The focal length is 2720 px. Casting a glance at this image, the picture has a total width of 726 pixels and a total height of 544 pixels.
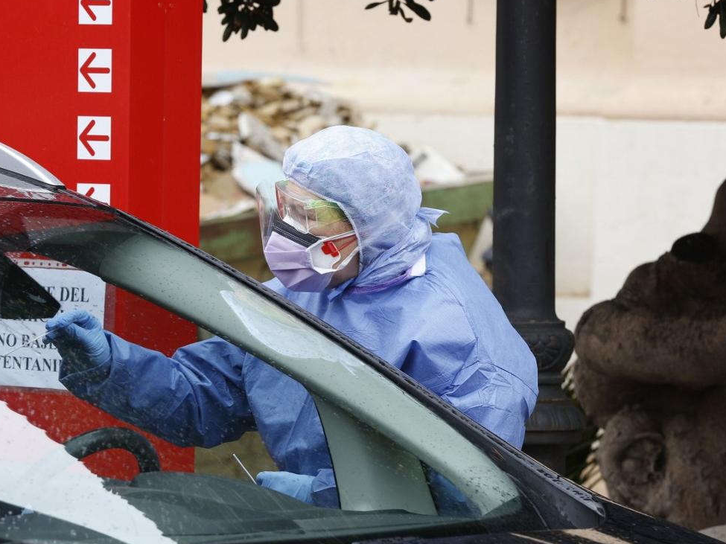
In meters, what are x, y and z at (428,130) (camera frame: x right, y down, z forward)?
(0.50, -1.07, 20.55)

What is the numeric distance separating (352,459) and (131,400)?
14.2 inches

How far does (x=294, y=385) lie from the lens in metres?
4.26

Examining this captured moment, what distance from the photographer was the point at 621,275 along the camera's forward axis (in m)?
19.2

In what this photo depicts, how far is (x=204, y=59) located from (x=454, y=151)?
221 cm

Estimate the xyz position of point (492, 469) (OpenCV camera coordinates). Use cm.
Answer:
(20, 31, 424)

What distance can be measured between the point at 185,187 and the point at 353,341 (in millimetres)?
2692

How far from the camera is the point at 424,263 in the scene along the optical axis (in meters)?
5.26

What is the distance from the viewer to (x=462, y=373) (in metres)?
4.99

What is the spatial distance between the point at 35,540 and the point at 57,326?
900mm

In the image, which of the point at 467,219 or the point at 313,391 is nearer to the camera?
the point at 313,391

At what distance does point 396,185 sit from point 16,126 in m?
1.86

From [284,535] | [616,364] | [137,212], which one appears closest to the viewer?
[284,535]

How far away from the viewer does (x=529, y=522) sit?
4.04m

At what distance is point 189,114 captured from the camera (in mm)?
7179

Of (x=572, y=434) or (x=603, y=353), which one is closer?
(x=572, y=434)

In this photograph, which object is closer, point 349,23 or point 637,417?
point 637,417

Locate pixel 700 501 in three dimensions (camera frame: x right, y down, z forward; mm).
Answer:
(1158, 787, 9331)

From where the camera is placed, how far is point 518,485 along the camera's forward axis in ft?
13.9

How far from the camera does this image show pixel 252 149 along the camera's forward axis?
61.5 feet

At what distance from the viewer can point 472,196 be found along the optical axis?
17897 mm

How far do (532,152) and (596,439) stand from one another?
3.69m

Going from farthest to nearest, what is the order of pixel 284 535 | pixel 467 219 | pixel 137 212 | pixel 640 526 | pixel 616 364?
pixel 467 219, pixel 616 364, pixel 137 212, pixel 640 526, pixel 284 535
